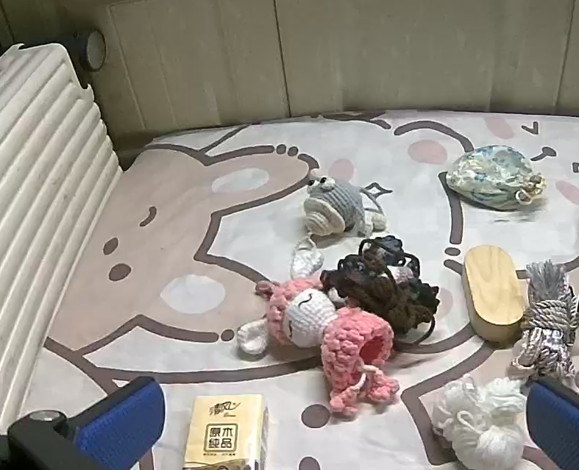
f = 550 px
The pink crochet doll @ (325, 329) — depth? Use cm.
The camera is 41.1 cm from the pink crochet doll @ (325, 329).
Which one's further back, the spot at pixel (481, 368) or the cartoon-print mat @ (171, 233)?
The cartoon-print mat @ (171, 233), I'd say.
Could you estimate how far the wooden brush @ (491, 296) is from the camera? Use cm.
Close to 43.2 cm.
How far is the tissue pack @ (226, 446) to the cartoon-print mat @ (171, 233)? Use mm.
They're about 274 mm apart.
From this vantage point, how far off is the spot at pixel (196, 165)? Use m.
0.659 m.
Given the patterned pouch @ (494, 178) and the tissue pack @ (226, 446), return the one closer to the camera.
I'd say the tissue pack.
